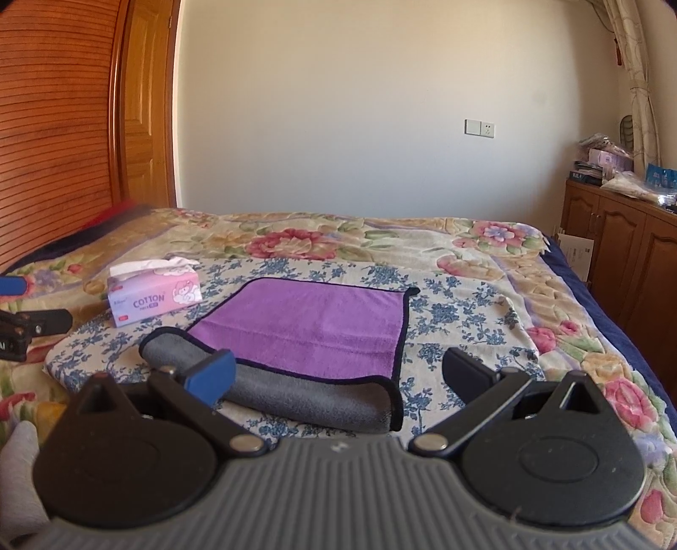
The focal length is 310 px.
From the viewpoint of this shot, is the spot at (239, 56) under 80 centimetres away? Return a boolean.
False
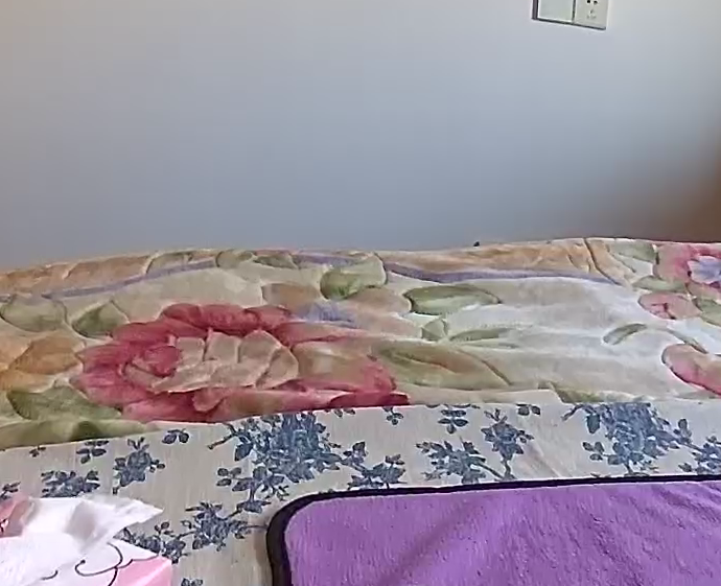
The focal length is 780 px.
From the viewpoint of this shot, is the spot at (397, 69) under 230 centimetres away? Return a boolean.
True
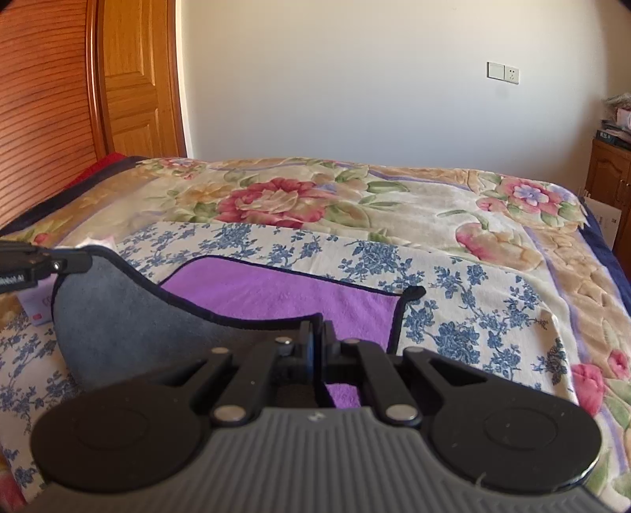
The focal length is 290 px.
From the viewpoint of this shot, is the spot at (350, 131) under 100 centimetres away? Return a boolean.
False
